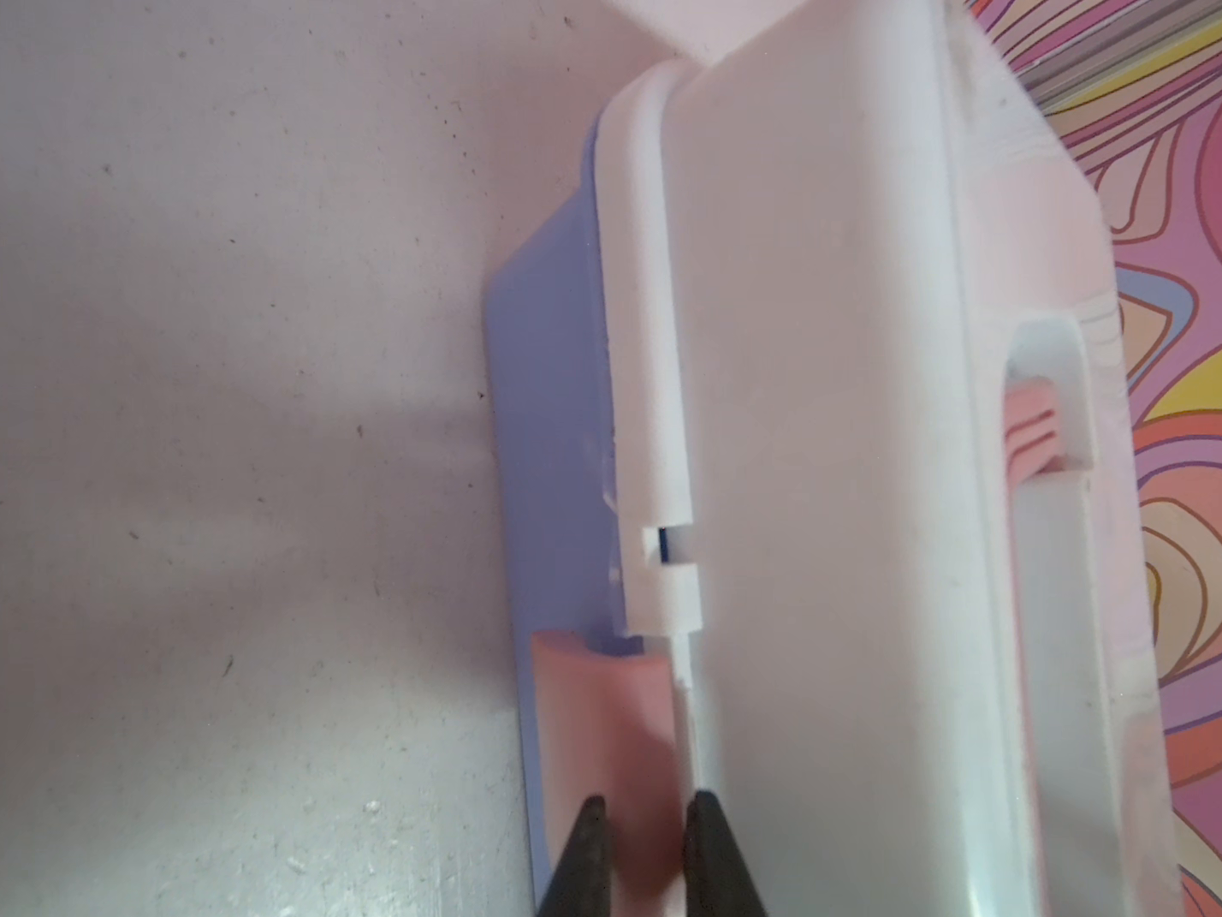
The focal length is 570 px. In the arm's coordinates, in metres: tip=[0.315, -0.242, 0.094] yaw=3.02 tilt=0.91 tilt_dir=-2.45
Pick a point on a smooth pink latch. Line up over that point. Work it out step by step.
Smooth pink latch: at (590, 710)
Where the gripper would land: (640, 836)
Offset right in the image ≈ -0.004 m
Offset up in the image ≈ 0.018 m
Image right, in the arm's axes = (cos(yaw), sin(yaw)) = (cos(3.02), sin(3.02)) = (-0.993, 0.121)
Image up, in the arm's axes = (-sin(yaw), cos(yaw)) = (-0.121, -0.993)
Move = offset right × image right + offset up × image up = -0.004 × (-0.993, 0.121) + 0.018 × (-0.121, -0.993) = (0.002, -0.018) m
New position = tip + move = (0.315, -0.242) + (0.002, -0.018) = (0.317, -0.260) m
Length of the move = √(0.002² + (-0.018)²) = 0.018 m
Lined up to begin with (within 0.02 m)? 0.018 < 0.02, so yes
